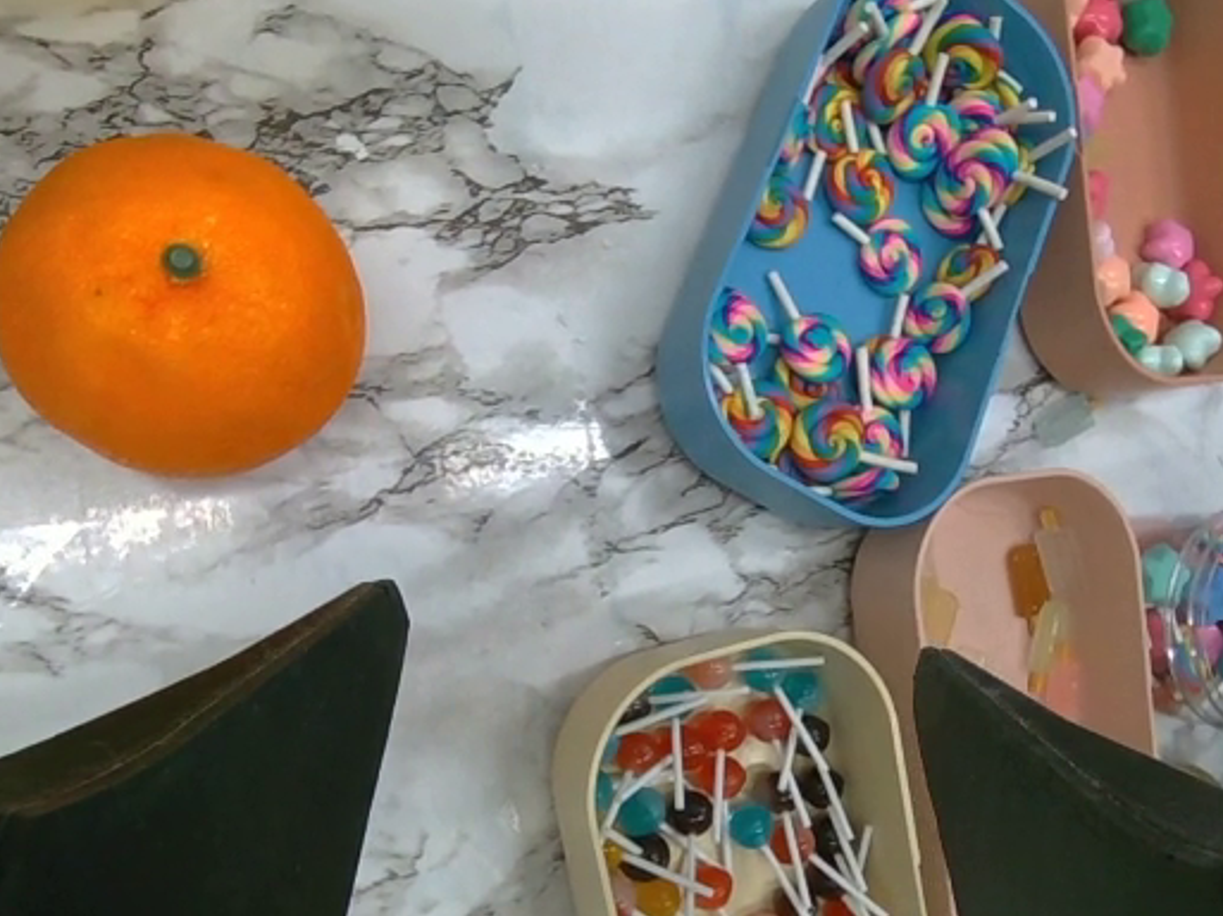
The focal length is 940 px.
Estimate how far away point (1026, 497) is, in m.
0.347
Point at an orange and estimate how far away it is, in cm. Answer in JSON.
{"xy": [175, 301], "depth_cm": 18.3}
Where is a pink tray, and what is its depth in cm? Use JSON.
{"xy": [1162, 165], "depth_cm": 39.3}
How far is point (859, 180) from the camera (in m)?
0.320
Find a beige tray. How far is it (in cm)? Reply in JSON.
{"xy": [756, 879], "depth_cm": 30.7}
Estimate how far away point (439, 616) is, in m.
0.272
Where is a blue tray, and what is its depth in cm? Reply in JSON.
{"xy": [864, 258], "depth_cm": 32.5}
